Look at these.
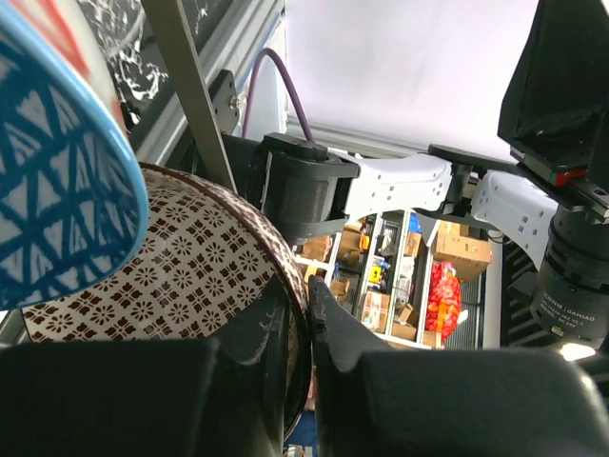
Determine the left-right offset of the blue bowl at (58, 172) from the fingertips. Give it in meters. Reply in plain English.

The lateral shift required before the jaws line up with the blue bowl at (58, 172) is 0.043 m to the left.

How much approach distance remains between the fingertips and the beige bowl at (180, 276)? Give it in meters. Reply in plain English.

The beige bowl at (180, 276) lies ahead of the gripper tips, along the gripper axis, by 0.005 m.

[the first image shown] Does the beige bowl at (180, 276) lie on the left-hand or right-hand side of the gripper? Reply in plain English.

Relative to my fingers, the beige bowl at (180, 276) is on my left.

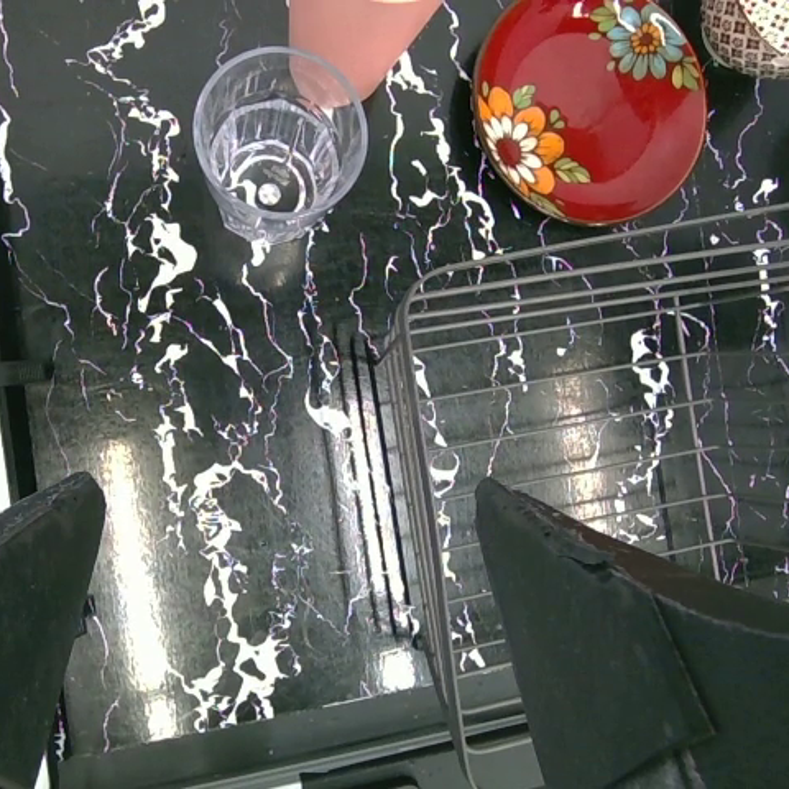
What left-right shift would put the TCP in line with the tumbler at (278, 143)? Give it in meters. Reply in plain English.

For the fingers to line up with the tumbler at (278, 143), the hand should shift 0.013 m to the left.

